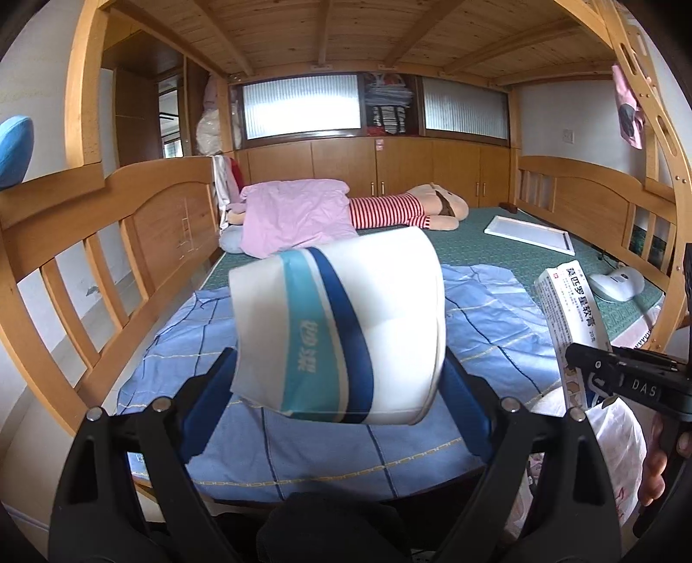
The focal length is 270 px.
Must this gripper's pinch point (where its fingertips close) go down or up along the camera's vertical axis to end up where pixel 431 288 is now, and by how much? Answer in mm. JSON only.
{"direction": "up", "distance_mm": 32}

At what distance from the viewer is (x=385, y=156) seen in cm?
150.9

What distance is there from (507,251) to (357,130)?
3.775 ft

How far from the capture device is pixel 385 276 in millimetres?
101

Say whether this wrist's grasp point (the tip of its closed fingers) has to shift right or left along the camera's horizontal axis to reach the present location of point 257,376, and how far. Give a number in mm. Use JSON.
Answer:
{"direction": "left", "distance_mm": 30}

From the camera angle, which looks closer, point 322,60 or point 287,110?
point 322,60

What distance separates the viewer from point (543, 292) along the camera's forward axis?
0.188 meters

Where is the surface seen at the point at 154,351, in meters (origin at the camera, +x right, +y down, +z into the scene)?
(-0.465, 0.184, 0.548)

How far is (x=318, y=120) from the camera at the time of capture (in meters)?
1.452

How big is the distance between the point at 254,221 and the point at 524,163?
6.025ft

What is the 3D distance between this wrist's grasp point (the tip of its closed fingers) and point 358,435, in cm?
31.8

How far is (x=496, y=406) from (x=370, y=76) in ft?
6.574

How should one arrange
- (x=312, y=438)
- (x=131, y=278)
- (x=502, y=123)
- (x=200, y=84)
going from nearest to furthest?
(x=312, y=438) < (x=131, y=278) < (x=200, y=84) < (x=502, y=123)

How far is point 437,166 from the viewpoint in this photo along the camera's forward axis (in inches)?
61.03

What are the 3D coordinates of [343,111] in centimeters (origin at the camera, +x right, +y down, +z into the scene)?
(4.8, -106.4, 143.7)

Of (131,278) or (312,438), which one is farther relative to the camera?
(131,278)

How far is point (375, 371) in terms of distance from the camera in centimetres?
9.7

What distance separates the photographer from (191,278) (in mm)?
879

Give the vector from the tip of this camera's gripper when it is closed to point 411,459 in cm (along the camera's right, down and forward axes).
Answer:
(11.5, 23.4, 19.0)

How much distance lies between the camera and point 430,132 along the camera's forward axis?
1483 mm

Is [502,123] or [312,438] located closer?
[312,438]

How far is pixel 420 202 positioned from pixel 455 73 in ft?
3.286

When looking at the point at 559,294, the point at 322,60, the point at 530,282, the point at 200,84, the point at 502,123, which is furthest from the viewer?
the point at 502,123

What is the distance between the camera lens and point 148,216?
615 millimetres

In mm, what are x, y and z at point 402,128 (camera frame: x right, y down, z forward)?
(461, -1041, 1583)

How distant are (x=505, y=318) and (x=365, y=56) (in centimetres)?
150.2

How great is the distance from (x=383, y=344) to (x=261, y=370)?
48 millimetres
